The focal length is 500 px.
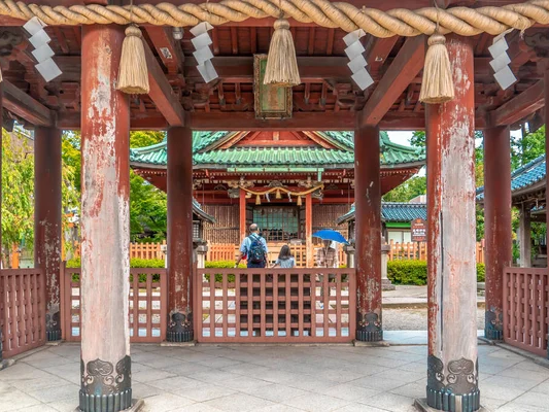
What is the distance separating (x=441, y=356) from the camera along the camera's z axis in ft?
11.5

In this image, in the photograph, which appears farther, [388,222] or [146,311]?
[388,222]

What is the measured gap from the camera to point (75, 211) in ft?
64.1

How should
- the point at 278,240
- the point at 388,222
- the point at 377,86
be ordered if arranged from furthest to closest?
the point at 388,222
the point at 278,240
the point at 377,86

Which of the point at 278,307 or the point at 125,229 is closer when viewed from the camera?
the point at 125,229

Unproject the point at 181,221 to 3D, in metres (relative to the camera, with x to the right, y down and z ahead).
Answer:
(-1.25, 0.21, 6.67)

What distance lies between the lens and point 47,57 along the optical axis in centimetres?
381

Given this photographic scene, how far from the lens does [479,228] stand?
22.3 meters

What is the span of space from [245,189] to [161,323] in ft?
31.2

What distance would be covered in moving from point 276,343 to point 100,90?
13.0ft

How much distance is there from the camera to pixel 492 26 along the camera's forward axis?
350cm

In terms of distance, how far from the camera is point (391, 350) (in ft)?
19.6

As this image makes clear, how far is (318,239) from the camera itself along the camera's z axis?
18.3 m

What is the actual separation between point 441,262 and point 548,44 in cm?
272

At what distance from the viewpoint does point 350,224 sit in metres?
21.7

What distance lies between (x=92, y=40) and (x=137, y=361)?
3381 mm

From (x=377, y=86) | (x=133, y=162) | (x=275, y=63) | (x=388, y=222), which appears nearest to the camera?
(x=275, y=63)

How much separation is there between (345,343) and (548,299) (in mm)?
2417

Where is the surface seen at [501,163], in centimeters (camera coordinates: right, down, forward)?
(313, -59, 685)

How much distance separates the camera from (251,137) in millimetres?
14760

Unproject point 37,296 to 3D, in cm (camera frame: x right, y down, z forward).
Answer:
(-296, 113, 620)

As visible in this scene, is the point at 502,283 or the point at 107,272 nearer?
the point at 107,272

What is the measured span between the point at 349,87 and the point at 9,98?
12.9 feet
